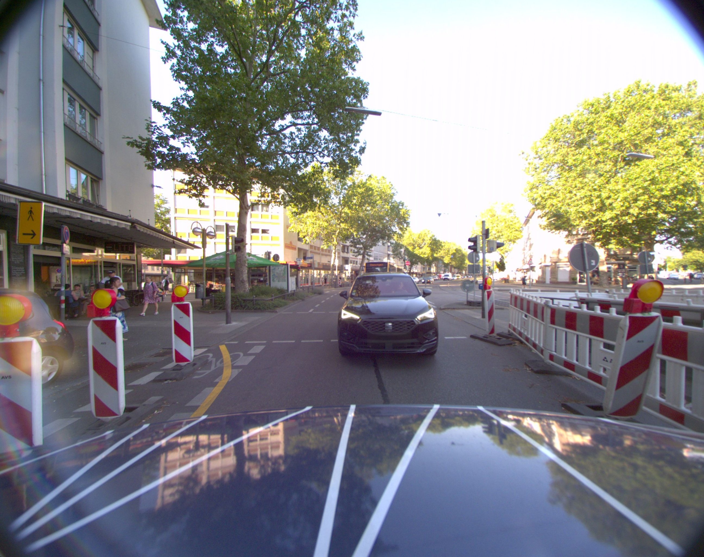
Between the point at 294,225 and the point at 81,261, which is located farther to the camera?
the point at 294,225

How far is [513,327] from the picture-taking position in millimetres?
5629

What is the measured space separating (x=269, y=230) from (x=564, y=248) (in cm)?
4686

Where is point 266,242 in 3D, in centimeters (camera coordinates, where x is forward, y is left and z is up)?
(3222, 1132, 504)

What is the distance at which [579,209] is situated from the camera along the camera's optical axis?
24.7 meters

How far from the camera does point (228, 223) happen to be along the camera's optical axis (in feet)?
101

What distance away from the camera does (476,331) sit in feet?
23.9

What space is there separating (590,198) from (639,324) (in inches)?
1188

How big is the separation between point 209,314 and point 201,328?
9.21ft

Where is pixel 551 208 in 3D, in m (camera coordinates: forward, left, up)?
(28.68, -23.00, 8.43)

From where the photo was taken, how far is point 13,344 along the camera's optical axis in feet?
10.6

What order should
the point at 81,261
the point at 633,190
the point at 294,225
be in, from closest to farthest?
the point at 81,261 → the point at 633,190 → the point at 294,225

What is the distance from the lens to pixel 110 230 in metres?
10.1

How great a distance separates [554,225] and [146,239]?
36.9 metres

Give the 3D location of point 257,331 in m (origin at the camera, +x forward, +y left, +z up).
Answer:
(7.88, 3.07, -1.58)

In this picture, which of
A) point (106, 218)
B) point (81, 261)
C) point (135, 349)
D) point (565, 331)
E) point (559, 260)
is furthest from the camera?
point (559, 260)

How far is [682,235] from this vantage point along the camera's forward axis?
29.9m

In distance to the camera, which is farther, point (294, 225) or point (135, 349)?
point (294, 225)

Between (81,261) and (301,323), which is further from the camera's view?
(81,261)

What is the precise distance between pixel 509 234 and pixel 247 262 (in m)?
54.7

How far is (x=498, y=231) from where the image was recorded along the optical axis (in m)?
51.9

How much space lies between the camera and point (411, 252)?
7227 cm

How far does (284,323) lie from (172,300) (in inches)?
602
